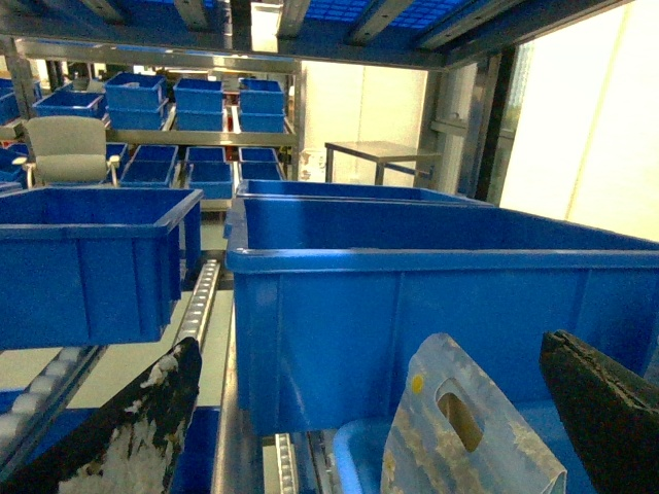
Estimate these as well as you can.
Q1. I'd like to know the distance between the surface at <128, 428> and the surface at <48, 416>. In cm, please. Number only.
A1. 51.0

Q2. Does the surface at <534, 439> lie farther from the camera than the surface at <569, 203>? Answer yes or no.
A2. No.

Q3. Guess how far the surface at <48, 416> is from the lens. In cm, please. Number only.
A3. 46.1

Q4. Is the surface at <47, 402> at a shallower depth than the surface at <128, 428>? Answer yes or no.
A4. No.

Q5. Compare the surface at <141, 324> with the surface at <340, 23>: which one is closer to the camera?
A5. surface at <141, 324>

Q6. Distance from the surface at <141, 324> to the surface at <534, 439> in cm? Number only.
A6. 53.1

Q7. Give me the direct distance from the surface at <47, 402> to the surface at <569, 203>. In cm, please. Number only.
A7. 171.6

